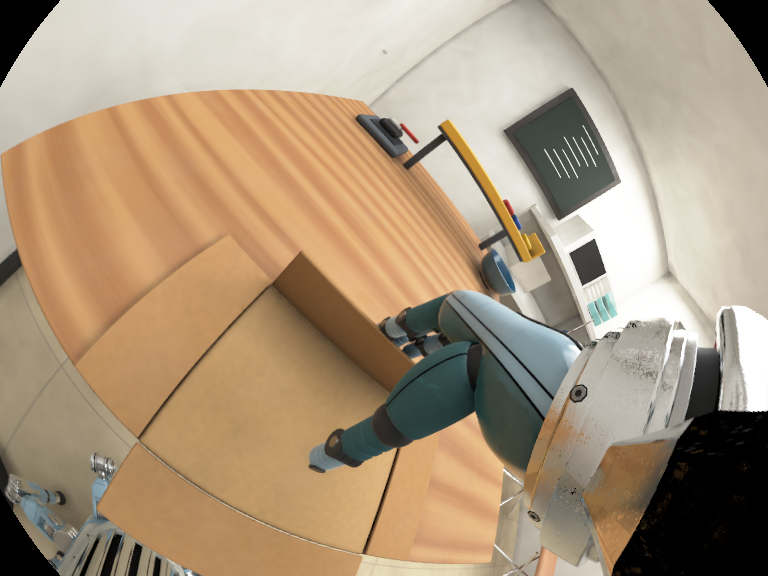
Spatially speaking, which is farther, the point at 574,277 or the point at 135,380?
the point at 574,277

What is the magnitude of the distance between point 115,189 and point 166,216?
0.166 ft

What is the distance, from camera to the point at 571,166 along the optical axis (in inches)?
78.39

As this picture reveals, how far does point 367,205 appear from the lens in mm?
342

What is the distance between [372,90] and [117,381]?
2725mm

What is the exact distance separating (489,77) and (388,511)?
9.840 ft

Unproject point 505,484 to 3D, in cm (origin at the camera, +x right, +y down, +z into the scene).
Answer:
(115.0, 185.9, 179.0)

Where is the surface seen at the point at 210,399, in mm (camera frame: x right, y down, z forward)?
(-95, 61, 112)

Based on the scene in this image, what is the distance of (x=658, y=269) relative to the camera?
216.4cm

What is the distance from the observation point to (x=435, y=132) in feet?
7.713

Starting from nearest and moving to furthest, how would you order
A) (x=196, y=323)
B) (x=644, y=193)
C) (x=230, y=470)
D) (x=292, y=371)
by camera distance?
1. (x=230, y=470)
2. (x=196, y=323)
3. (x=292, y=371)
4. (x=644, y=193)

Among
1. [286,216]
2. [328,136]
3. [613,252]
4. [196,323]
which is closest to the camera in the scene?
[196,323]

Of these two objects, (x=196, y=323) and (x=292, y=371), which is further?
(x=292, y=371)

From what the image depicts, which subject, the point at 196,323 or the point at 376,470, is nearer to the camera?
the point at 196,323

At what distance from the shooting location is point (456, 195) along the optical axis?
2685 mm

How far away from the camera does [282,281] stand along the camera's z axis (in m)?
0.169

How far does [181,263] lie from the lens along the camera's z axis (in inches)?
5.23

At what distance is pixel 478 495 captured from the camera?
0.762ft

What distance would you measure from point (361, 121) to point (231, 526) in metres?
0.631

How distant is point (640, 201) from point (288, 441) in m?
3.721

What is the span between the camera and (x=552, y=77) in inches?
63.04

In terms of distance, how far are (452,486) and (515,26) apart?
10.700ft

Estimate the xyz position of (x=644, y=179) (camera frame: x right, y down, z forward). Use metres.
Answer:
(3.001, -1.250, 1.734)
